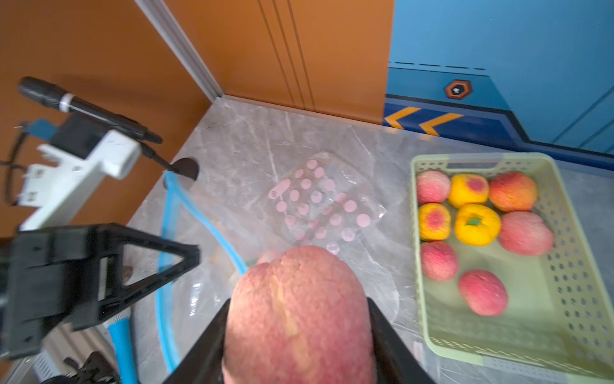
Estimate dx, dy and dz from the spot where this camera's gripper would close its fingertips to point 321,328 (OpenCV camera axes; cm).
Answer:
(0.6, -0.8, -2.6)

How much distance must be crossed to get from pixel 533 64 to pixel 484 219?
23.8cm

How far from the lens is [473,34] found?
0.340m

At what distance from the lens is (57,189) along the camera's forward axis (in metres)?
0.152

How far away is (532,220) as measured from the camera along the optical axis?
0.338 metres

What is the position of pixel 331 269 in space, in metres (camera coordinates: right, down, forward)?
(0.012, 0.029, 0.082)

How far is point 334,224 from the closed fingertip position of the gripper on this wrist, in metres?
0.368

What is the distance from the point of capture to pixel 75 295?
0.144 metres

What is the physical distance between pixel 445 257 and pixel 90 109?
72.3cm

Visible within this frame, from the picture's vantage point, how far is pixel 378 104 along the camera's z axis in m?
0.535

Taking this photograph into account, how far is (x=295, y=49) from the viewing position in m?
0.510

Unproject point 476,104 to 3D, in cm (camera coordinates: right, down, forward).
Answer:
(35.1, -15.3, 42.6)

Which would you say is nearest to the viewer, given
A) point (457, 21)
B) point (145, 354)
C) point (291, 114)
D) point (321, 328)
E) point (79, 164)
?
point (321, 328)

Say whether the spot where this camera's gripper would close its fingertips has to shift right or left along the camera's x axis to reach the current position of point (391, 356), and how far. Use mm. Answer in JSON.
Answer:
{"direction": "right", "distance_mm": 27}

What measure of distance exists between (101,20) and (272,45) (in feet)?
1.318

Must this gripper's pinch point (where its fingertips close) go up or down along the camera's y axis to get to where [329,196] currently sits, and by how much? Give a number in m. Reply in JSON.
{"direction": "up", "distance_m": 0.031}

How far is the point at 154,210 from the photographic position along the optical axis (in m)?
0.637

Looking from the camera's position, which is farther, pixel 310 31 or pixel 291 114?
pixel 291 114

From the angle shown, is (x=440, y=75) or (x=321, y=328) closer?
(x=321, y=328)

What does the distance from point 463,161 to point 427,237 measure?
0.479ft

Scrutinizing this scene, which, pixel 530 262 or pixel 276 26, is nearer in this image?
pixel 530 262

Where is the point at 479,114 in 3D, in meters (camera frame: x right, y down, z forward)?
(0.367, -0.139, 0.440)

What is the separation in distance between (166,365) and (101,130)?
19.23 inches

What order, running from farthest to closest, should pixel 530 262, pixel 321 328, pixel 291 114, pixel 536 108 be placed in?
pixel 291 114, pixel 536 108, pixel 530 262, pixel 321 328

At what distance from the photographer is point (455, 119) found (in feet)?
1.559

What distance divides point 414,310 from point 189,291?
1.564ft

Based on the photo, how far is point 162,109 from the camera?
2.219 feet
